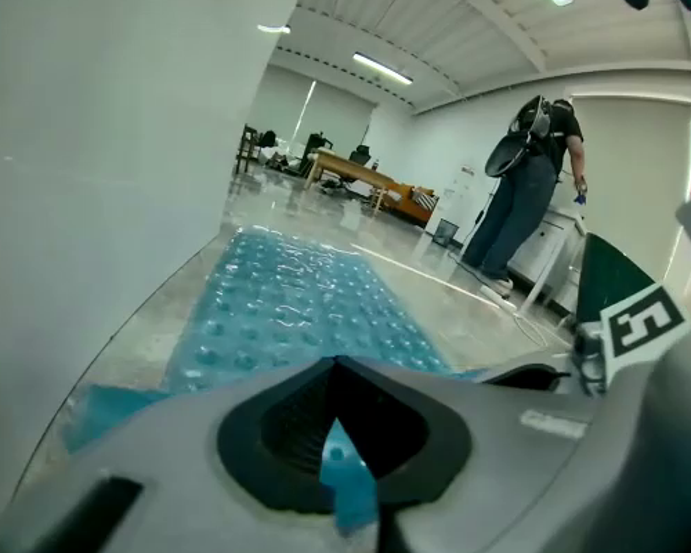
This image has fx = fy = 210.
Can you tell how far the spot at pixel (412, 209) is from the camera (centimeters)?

338.4

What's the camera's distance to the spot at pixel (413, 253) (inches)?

44.1

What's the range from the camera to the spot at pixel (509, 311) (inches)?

32.8

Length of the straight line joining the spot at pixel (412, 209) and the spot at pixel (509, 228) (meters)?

2.138

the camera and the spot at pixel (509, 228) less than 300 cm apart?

Yes

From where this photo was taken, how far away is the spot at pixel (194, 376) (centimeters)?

16.2

